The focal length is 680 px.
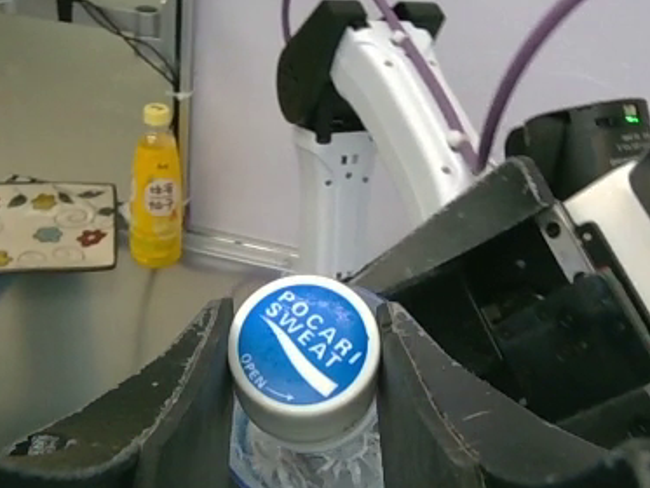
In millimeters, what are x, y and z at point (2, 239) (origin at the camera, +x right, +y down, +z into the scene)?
(-424, -6, 884)

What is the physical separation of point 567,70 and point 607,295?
0.625m

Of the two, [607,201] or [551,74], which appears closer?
[607,201]

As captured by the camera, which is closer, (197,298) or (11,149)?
(197,298)

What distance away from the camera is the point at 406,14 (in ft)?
1.600

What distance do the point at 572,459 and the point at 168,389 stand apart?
2.82 inches

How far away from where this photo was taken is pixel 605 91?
2.567ft

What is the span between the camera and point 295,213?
0.944 metres

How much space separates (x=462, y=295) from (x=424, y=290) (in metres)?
0.015

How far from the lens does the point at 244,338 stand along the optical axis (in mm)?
129

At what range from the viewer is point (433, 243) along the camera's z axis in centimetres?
23.9

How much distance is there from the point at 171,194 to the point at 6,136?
18.36 inches

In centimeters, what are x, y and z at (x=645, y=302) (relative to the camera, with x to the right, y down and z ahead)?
(10.5, 1.9, 22.4)

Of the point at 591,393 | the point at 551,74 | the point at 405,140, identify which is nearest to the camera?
the point at 591,393

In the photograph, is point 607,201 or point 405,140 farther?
point 405,140

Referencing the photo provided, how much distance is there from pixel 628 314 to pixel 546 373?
3.6 cm

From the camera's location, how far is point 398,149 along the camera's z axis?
0.426 metres

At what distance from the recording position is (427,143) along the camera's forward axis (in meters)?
0.411

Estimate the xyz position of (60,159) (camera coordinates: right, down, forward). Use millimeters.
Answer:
(-429, -137, 1093)

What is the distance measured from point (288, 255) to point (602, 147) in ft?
2.283

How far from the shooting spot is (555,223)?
23.5 cm

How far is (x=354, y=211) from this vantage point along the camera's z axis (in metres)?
0.583

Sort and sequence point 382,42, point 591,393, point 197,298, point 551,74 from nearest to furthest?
point 591,393 < point 382,42 < point 551,74 < point 197,298
